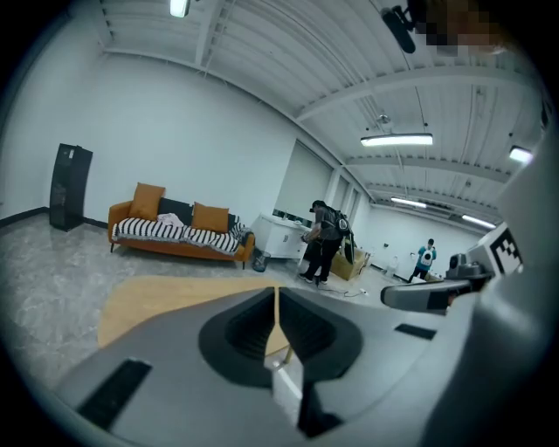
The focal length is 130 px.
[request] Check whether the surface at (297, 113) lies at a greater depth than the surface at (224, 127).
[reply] yep
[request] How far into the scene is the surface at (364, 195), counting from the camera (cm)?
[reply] about 438 cm
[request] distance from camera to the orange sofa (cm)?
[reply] about 132 cm
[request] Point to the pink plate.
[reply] not in the image
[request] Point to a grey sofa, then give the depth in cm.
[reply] grey sofa not visible
